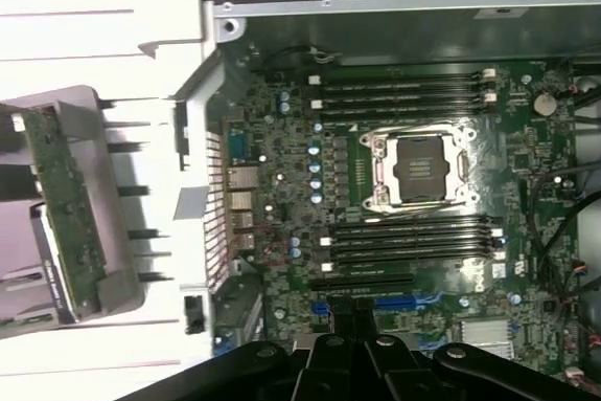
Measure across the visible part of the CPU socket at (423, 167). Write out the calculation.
Real size ≈ 8.3 cm
Edges: (372, 171), (466, 165)
Apparent size = √((466 − 372)² + (171 − 165)²) = 94 px
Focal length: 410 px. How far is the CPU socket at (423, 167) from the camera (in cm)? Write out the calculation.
Depth = focal length × real size ÷ apparent size = 410 × 8.3 ÷ 94 = 36.2 cm
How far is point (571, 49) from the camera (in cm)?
34.0
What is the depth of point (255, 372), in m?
0.093
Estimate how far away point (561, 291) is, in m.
0.366
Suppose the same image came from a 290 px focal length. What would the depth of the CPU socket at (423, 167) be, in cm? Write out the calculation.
Depth = focal length × real size ÷ apparent size = 290 × 8.3 ÷ 94 = 25.6 cm
